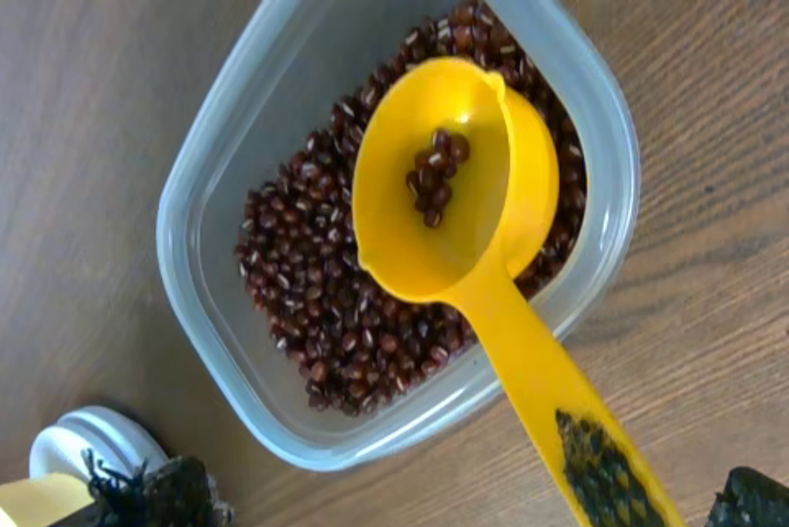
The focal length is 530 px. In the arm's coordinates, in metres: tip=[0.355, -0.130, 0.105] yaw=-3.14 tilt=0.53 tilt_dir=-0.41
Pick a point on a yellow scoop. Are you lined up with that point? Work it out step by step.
Yellow scoop: pixel (450, 263)
Going straight down, the gripper lands at: (531, 422)
Offset right in the image ≈ -0.044 m
Offset up in the image ≈ 0.027 m
Image right, in the arm's axes = (cos(yaw), sin(yaw)) = (cos(-3.14), sin(-3.14)) = (-1.000, -0.002)
Image up, in the arm's axes = (-sin(yaw), cos(yaw)) = (0.002, -1.000)
Move = offset right × image right + offset up × image up = -0.044 × (-1.000, -0.002) + 0.027 × (0.002, -1.000) = (0.044, -0.027) m
New position = tip + move = (0.355, -0.130) + (0.044, -0.027) = (0.399, -0.157) m
Distance to move = √(0.044² + (-0.027)²) = 0.052 m
Lined up (within 0.02 m)? 0.052 ≥ 0.02, so no
